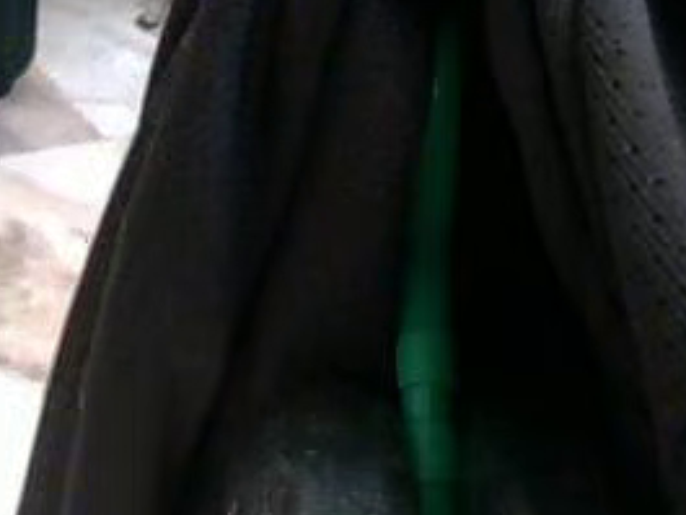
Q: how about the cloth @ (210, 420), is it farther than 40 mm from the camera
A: yep
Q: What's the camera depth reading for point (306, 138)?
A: 88 mm
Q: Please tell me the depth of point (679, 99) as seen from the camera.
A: 73 mm
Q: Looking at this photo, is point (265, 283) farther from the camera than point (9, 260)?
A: nope
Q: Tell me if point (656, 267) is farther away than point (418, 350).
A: nope
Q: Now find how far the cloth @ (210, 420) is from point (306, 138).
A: 26 mm
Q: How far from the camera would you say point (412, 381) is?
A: 88 mm
